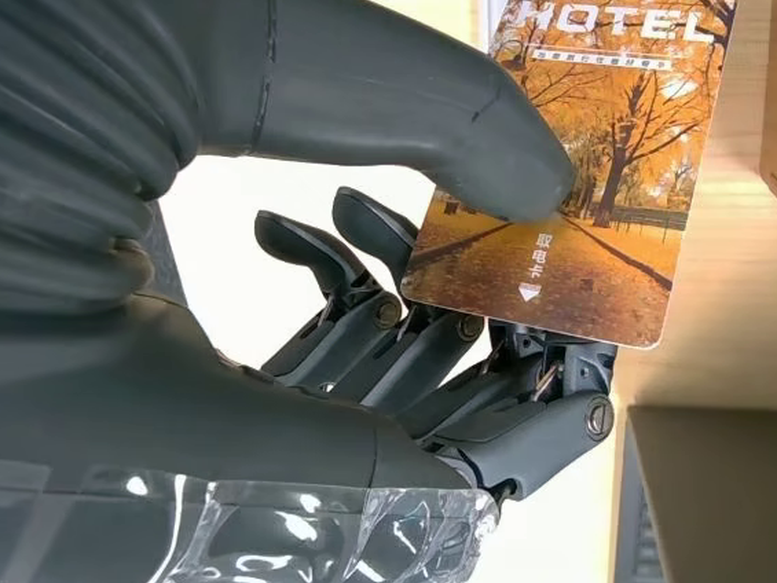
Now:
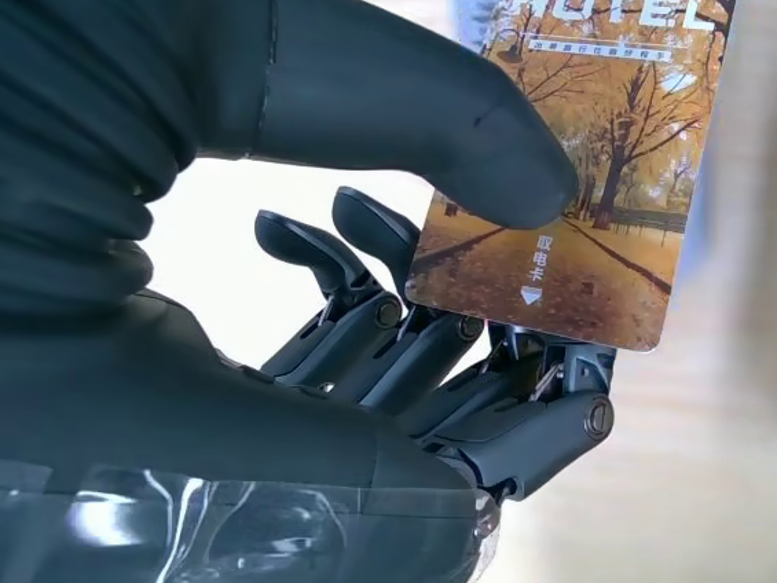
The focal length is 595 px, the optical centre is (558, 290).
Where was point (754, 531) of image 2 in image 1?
[709, 261]
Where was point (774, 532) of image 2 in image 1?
[723, 259]
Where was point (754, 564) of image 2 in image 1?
[710, 284]
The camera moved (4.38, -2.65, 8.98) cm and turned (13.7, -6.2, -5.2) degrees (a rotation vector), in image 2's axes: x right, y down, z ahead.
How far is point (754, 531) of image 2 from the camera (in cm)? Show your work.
Match in image 1: (709, 261)
Lens distortion: small
Corrected for the turn = (709, 261) rotated by (-13.7, 6.2, 5.2) degrees = (779, 424)
Shift in y = 424 - 531 = -107 px
Pixels from centre = 424 - 290 = 134 px
Depth = (focal length * move down - pixels from centre * move ahead) / shift = (595 * (-2.65) - 134 * 8.98) / (-107) = (-1576.75 - 1203.32) / (-107) = -2780.07 / (-107) = 26.0 cm
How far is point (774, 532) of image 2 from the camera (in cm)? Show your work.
Match in image 1: (723, 259)
Lens distortion: small
Corrected for the turn = (723, 259) rotated by (-13.7, 6.2, 5.2) degrees = (795, 423)
Shift in y = 423 - 532 = -109 px
Pixels from centre = 423 - 290 = 133 px
Depth = (focal length * move down - pixels from centre * move ahead) / shift = (595 * (-2.65) - 133 * 8.98) / (-109) = (-1576.75 - 1194.34) / (-109) = -2771.09 / (-109) = 25.4 cm
